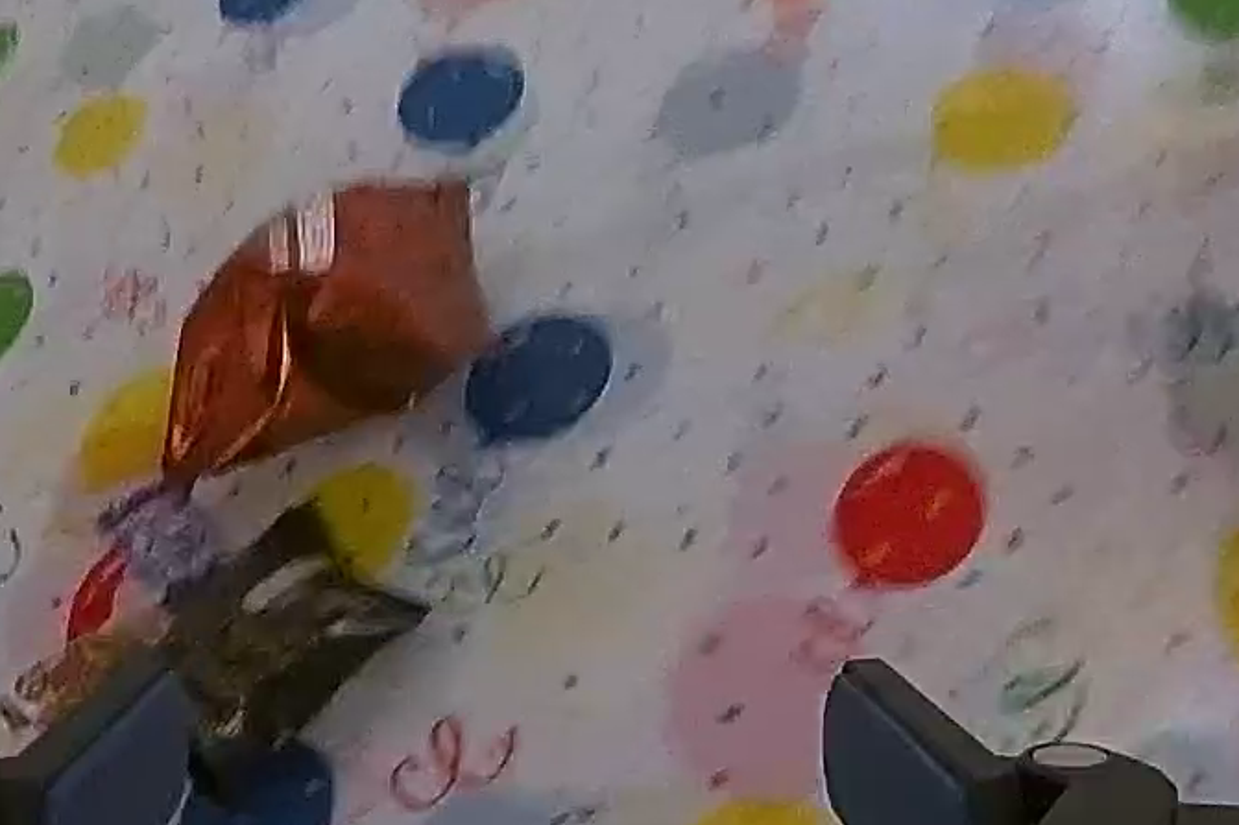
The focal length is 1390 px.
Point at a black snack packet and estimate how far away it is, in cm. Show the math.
Position in the image: (268, 637)
Endpoints: (205, 577), (324, 703)
Apparent size = √((324 - 205)² + (703 - 577)²) = 173 px
True size ≈ 4.2 cm
Distance = focal length · true size / apparent size = 1390 · 4.2 / 173 = 33.7 cm
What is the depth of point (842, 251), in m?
0.38
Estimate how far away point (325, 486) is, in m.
0.36
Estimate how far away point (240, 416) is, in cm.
34.7
